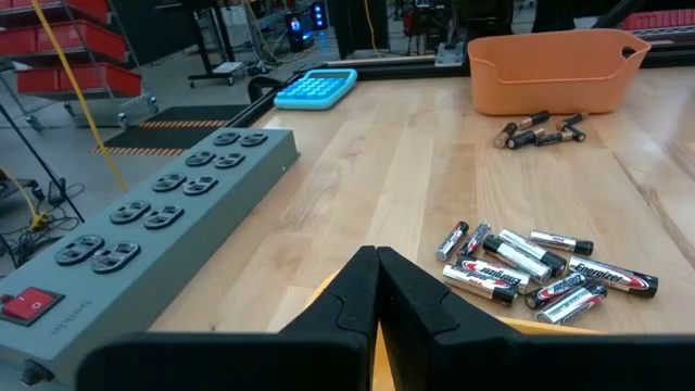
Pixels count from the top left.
Turn this picture through a half turn: is the thinner battery at (489, 287) then on the right or left of it?
A. left B. right
A.
If you stood behind the camera looking the way it points, which hand would be on the side of the silver cylindrical battery at (507, 254): right or left?
A. left B. right
B.
To slide the silver cylindrical battery at (507, 254) to the horizontal centre of the photo, which way should it move, right or left?
A. left B. right
A.
